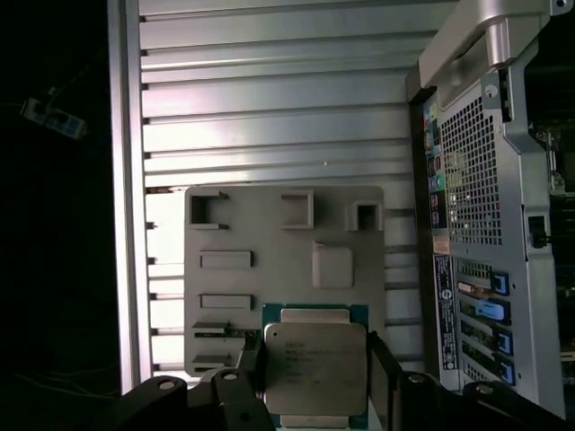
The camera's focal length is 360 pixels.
Question: What's the depth of the cpu located at [314, 366] in this frame? No need to be exact.
Answer: ~15 cm

Question: What's the range from the camera to the grey slotted fixture plate located at [269, 234]? No need to be exact.
Answer: ~39 cm

Question: Give me the range from the camera to the spot at [84, 333]. No need to be exact.
Answer: ~124 cm

Question: Note to self: check how much farther the spot at [391, 152] is from the camera than the spot at [545, 327]. No need to be exact.
Answer: ~17 cm

